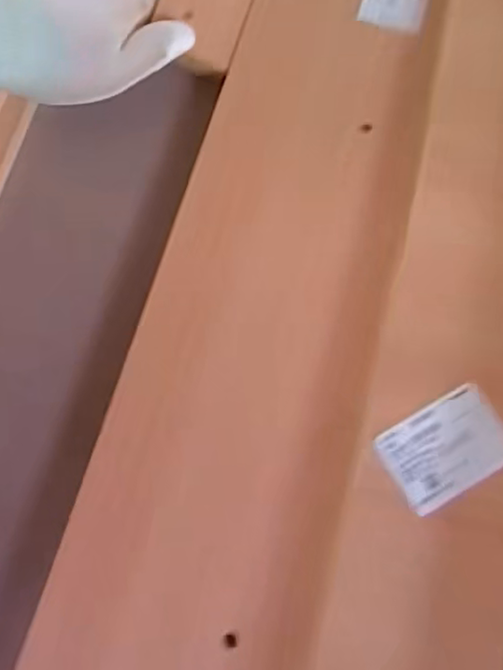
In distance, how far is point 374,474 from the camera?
0.345 metres

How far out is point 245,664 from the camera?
1.100 feet

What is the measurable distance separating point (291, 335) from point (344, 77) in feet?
0.547

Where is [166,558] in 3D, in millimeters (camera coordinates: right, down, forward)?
(-46, 107, 343)

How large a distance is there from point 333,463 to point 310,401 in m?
0.033

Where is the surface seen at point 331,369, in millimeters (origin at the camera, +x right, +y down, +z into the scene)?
(40, 14, 365)

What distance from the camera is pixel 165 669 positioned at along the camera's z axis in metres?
0.340

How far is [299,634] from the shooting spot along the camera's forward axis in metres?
0.333

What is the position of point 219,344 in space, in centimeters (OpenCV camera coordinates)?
(-2.1, 0.1, 36.6)

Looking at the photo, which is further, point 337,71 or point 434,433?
point 337,71

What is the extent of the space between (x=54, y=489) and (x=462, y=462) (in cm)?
21.3

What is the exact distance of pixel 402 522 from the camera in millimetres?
338

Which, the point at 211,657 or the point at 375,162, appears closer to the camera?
the point at 211,657

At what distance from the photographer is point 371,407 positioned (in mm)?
356

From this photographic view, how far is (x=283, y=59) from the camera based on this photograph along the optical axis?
1.283 feet

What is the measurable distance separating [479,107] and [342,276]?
0.137 meters

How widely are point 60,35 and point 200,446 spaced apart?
0.235 m

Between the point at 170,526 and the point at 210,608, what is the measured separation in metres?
0.041

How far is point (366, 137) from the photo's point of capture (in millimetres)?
388

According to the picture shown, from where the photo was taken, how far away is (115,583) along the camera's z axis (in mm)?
341

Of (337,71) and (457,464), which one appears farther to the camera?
(337,71)
